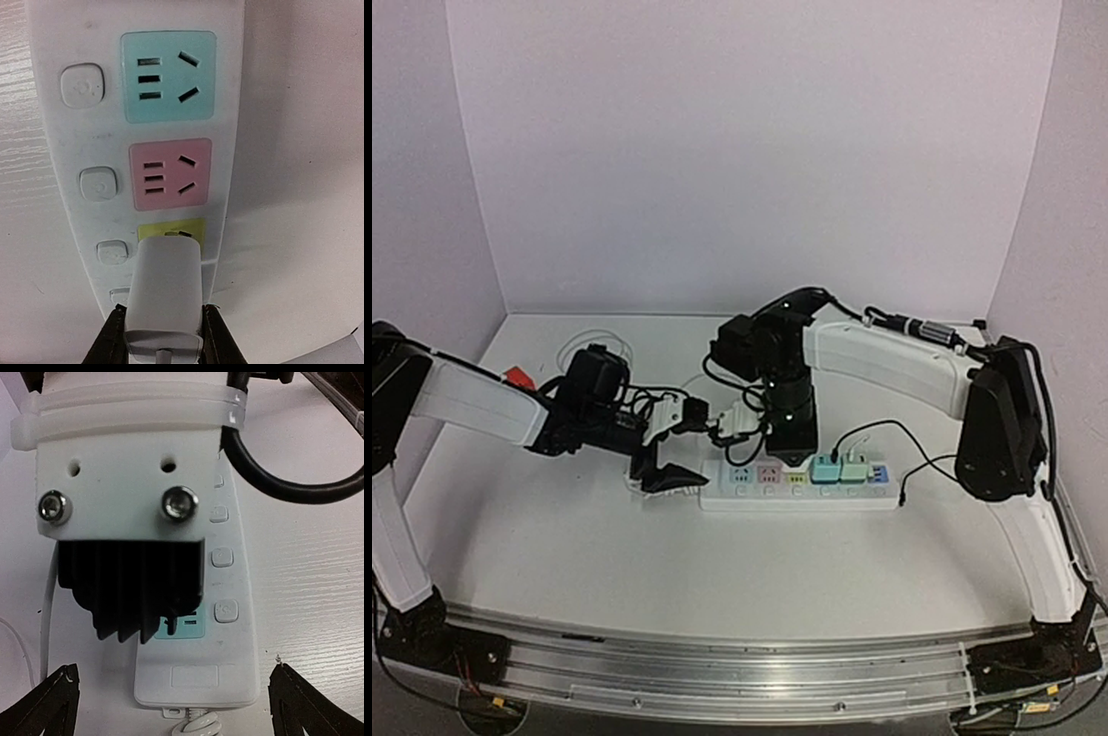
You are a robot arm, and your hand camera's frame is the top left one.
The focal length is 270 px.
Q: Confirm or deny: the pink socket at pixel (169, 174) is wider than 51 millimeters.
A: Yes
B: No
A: B
